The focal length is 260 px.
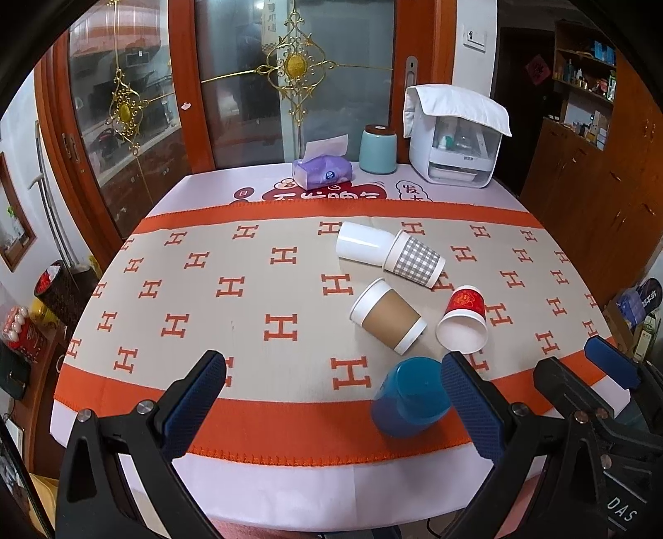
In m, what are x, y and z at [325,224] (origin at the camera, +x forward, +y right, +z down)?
(0.510, -0.009, -0.116)

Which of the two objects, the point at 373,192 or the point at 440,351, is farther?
the point at 373,192

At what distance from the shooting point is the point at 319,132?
0.73 metres

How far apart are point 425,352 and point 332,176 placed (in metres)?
0.48

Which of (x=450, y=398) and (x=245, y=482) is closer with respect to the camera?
(x=450, y=398)

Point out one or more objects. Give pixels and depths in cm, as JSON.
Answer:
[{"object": "teal canister", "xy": [377, 149], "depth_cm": 63.4}, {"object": "blue plastic cup", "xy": [408, 396], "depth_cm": 18.5}, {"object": "H-patterned cloth", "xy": [249, 290], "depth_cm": 38.8}, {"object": "purple tissue pack", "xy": [321, 170], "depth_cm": 59.5}, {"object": "red paper cup", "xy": [464, 319], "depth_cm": 28.5}, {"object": "brown-sleeved paper cup", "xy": [388, 317], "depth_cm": 29.0}]

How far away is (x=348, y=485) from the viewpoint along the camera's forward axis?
0.20m

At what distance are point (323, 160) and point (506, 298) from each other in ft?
1.71

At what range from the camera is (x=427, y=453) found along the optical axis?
0.736 ft

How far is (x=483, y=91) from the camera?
55.7 cm

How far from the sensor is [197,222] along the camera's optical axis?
0.53m

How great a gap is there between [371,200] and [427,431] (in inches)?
19.51

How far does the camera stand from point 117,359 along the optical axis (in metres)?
0.29

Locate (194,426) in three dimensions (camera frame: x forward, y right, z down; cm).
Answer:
(7.4, -5.1, 5.4)

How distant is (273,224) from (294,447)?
16.36 inches

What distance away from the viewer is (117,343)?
1.004ft

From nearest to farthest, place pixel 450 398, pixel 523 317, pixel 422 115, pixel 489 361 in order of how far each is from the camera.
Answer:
pixel 450 398
pixel 489 361
pixel 523 317
pixel 422 115

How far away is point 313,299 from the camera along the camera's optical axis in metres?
0.38
